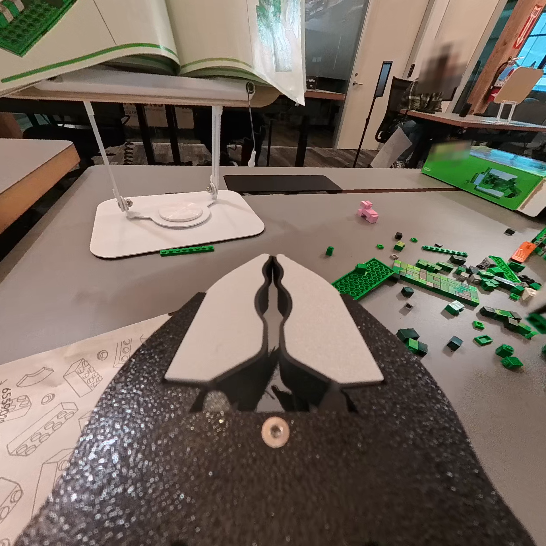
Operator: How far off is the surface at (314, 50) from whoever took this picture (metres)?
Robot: ~3.098m
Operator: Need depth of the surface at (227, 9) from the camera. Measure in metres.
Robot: ~0.220m
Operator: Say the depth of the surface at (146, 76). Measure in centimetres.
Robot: ~21.8cm
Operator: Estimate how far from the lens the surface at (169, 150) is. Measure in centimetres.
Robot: ~306.6cm
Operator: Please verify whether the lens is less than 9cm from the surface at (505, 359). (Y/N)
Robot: N
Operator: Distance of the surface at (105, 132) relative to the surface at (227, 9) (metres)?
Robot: ~1.946m
